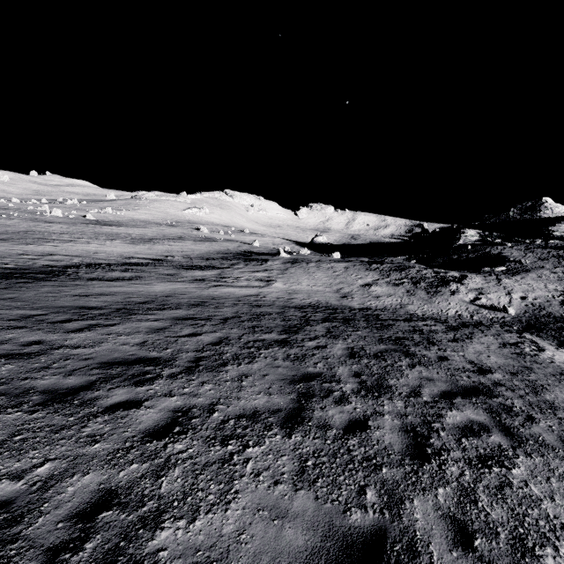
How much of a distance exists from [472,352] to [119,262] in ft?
79.3

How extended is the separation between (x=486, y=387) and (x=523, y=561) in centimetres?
524

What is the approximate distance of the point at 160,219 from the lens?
79812 mm

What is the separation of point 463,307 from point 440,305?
58.3 inches

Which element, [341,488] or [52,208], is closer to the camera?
[341,488]

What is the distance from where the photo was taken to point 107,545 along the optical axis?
8.94ft

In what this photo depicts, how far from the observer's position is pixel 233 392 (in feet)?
19.1

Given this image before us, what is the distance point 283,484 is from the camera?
3684 mm

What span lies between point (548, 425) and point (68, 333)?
11949 mm

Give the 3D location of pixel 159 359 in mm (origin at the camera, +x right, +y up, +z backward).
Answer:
(-3020, -1929, -6977)

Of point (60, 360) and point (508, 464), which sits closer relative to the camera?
point (508, 464)

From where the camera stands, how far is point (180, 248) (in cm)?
3712

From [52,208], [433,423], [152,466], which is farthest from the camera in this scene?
[52,208]

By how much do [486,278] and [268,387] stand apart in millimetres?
28288

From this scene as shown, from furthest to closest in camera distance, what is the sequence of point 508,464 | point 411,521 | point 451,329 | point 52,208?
point 52,208 > point 451,329 > point 508,464 > point 411,521

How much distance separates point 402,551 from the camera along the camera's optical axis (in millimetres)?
2990

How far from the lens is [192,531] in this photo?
2949 millimetres

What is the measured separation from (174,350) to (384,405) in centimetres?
544

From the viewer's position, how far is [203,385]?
5965 mm

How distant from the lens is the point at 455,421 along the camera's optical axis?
18.4 ft

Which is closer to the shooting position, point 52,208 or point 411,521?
point 411,521

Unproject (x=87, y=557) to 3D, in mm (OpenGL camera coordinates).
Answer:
(-1798, -2548, -2609)

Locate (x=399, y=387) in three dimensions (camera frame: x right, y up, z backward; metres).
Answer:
(2.87, -2.57, -6.88)
